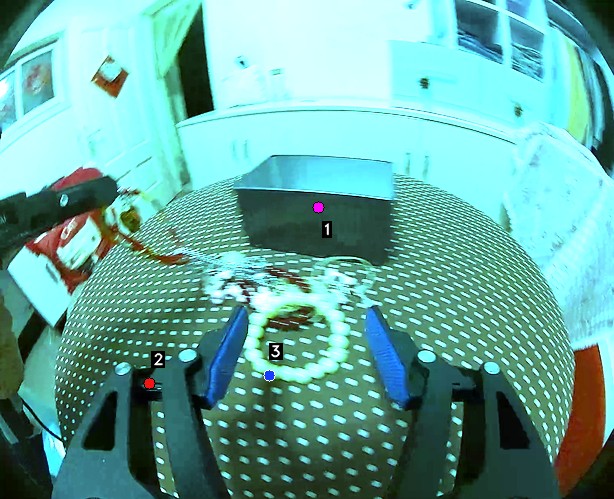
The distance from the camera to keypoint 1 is 19.0 cm.
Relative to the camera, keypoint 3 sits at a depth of 13.5 cm.
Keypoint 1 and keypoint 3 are 13.0 cm apart.
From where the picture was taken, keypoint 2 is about 6.1 cm away.
